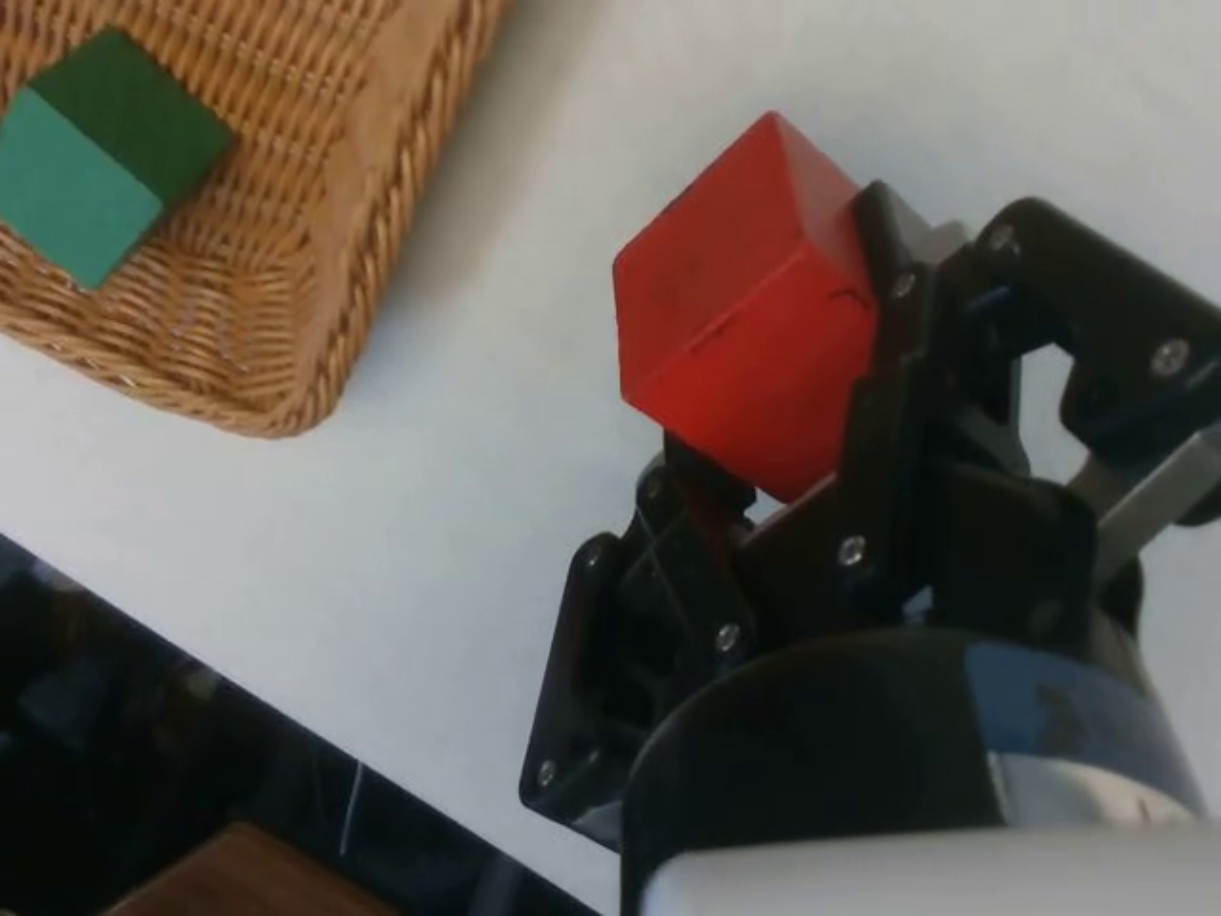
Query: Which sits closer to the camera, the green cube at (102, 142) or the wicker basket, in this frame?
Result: The green cube is nearer the lens.
